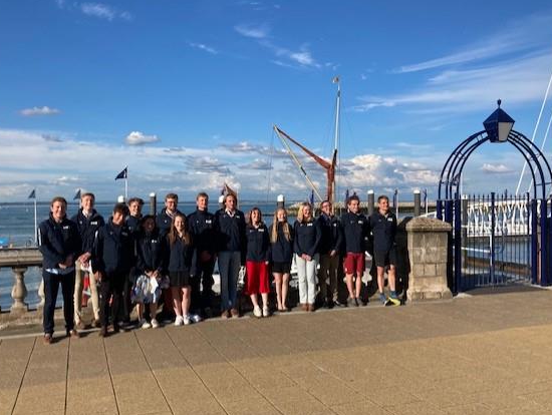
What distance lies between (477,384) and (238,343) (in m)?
2.72

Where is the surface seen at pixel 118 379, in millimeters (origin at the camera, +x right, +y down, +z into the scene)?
(-1451, 1591, 5257)

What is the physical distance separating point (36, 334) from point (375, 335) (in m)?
4.23

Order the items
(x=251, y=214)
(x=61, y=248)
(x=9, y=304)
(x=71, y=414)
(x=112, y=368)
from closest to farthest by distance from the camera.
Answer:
(x=71, y=414) < (x=112, y=368) < (x=61, y=248) < (x=251, y=214) < (x=9, y=304)

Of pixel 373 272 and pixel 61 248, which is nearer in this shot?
pixel 61 248

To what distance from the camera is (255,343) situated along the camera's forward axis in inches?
260

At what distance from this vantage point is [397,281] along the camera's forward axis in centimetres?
959

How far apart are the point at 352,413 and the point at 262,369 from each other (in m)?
1.38

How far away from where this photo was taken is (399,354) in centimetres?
606

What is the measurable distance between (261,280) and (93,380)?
3.41 m

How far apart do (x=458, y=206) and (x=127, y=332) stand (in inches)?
238

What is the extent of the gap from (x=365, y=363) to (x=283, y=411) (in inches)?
61.0

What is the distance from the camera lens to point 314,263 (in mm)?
8510

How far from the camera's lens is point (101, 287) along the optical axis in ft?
23.3

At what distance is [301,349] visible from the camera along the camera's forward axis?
632cm

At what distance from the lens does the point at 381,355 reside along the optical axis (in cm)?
603

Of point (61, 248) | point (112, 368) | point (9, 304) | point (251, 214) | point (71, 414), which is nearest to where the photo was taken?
point (71, 414)

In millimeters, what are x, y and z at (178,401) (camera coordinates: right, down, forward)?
(-800, 1589, 4649)

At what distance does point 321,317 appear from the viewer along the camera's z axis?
8097 mm

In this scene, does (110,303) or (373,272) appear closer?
(110,303)

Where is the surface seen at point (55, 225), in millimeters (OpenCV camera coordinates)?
(-2668, 214, 6925)

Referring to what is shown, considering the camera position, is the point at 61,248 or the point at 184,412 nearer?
the point at 184,412

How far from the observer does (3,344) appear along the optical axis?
6649 mm
